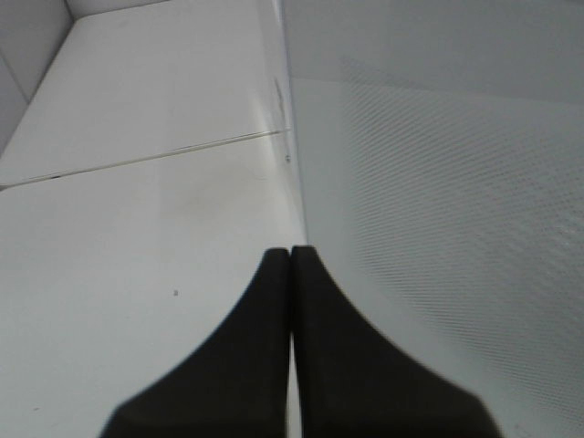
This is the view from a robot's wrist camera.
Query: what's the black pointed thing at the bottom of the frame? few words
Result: the gripper, by the look of it
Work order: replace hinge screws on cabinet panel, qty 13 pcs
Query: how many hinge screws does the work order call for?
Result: The work order calls for 13 hinge screws.
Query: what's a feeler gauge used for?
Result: A feeler gauge is used to check the width of small gaps between parts.
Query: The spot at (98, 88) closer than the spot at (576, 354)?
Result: No.
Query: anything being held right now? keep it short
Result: nothing visible
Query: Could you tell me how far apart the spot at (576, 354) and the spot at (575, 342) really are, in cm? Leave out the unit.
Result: 0.6
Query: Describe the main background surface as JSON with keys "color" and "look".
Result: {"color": "white", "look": "smooth panels with a thin seam"}
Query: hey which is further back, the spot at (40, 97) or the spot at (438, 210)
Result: spot at (40, 97)
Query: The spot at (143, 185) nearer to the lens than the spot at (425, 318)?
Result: No.
